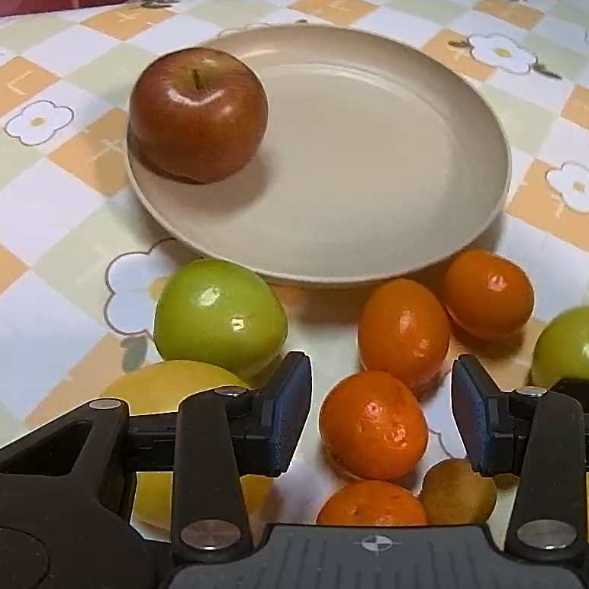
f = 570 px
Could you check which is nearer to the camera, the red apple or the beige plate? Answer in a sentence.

In this photo, of the red apple and the beige plate, the one closer to the camera is the red apple.

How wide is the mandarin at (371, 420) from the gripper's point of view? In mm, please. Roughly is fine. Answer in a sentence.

The real-world width of the mandarin at (371, 420) is close to 38mm.

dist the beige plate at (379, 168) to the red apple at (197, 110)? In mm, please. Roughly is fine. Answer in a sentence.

Measured point to point, the beige plate at (379, 168) and the red apple at (197, 110) are 104mm apart.

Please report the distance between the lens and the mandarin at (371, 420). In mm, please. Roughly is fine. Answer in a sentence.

In camera coordinates, the mandarin at (371, 420) has a depth of 179mm.

